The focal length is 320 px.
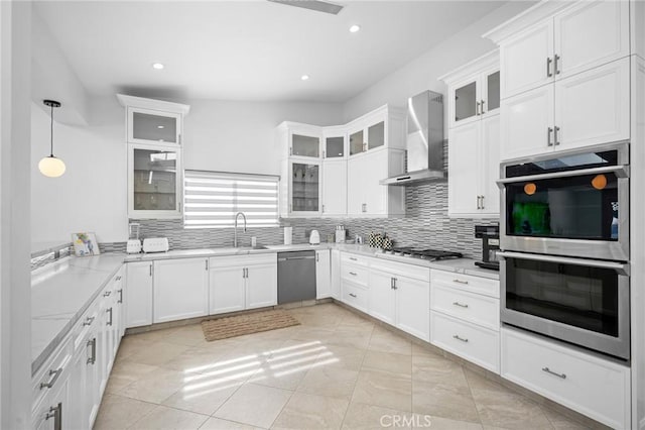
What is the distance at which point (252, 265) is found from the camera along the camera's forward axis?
4.29 metres

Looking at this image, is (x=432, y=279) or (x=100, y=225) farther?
(x=100, y=225)

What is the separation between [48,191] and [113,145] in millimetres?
865

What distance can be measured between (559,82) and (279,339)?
10.8 ft

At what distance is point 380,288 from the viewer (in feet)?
12.4

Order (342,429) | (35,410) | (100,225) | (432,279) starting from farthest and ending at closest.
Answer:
(100,225), (432,279), (342,429), (35,410)

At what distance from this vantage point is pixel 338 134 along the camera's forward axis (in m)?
4.89

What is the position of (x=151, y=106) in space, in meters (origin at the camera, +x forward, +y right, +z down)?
(3.95, -2.08, -1.32)

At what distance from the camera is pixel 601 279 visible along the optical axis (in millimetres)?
1937

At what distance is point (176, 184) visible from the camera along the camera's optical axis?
13.6 ft

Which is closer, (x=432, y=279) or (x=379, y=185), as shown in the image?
(x=432, y=279)

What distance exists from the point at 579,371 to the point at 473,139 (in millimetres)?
1943

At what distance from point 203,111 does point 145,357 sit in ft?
10.5

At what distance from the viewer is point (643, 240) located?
73.3 inches

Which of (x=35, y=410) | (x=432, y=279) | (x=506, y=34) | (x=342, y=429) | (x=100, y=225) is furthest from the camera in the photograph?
(x=100, y=225)

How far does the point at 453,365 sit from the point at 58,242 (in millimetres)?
4232

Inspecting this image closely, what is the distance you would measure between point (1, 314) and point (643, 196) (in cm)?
276

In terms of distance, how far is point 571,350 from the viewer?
6.74 feet

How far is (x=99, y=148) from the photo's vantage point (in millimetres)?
3994

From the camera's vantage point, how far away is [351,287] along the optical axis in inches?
171

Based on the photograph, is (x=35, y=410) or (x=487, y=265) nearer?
(x=35, y=410)

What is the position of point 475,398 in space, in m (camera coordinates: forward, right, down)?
(2.36, 1.11, 1.33)

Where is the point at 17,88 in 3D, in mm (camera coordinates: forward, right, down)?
(688, -648, -269)
